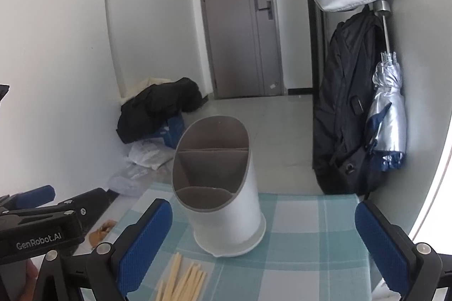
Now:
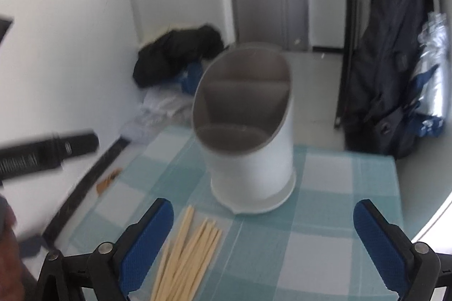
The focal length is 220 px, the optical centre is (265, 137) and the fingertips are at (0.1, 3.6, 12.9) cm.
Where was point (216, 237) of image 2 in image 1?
[201, 277]
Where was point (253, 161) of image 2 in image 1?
[227, 213]
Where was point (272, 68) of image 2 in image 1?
[235, 134]
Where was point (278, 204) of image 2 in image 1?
[252, 247]
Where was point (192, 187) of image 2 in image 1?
[179, 237]
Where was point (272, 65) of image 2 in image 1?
[235, 131]
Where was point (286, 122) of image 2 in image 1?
[248, 180]
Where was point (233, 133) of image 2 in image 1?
[207, 193]
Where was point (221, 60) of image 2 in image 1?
[193, 128]
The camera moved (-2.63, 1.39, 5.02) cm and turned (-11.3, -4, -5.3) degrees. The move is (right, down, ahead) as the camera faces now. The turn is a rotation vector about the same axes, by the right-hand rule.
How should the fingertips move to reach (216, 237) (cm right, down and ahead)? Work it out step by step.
Same point in image 1: (201, 277)
Lens distortion: too large to triangulate
Estimated depth ~ 24.0 cm
Right of the camera ~ -5.9 cm
Down from the camera ~ 12.1 cm
From the fingertips = (right, down, depth) - fingertips = (-5.9, 12.1, 24.0) - (0.1, 3.6, 12.9) = (-6.0, 8.5, 11.1) cm
Would the fingertips close on that exact spot? no
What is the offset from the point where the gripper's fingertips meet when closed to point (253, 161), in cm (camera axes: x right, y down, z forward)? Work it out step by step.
Same point in image 1: (227, 213)
Lens distortion: too large to triangulate
Estimated depth ~ 21.0 cm
Right of the camera = (x - centre x) * depth / focal length = (253 - 265) * 21.0 / 220 = -1.1 cm
Down from the camera = (y - centre y) * depth / focal length = (161 - 137) * 21.0 / 220 = 2.3 cm
From the fingertips = (right, down, depth) - fingertips = (-1.1, 2.3, 21.0) - (0.1, 3.6, 12.9) = (-1.2, -1.3, 8.1) cm
Would the fingertips close on that exact spot? no
